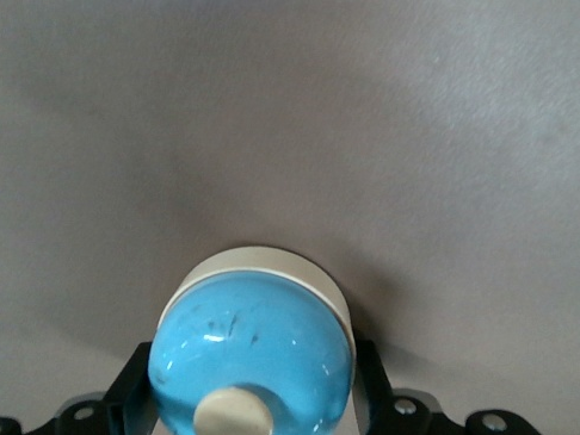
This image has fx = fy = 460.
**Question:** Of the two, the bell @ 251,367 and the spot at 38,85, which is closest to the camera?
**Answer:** The bell @ 251,367

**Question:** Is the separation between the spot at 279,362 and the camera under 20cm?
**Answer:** Yes

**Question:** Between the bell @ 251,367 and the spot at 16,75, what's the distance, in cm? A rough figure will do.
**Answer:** Around 11cm

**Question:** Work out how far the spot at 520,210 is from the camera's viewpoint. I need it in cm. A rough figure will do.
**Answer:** Around 14cm

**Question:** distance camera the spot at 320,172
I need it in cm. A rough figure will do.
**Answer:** Around 14cm

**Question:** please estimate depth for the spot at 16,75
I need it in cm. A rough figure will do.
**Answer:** Around 14cm

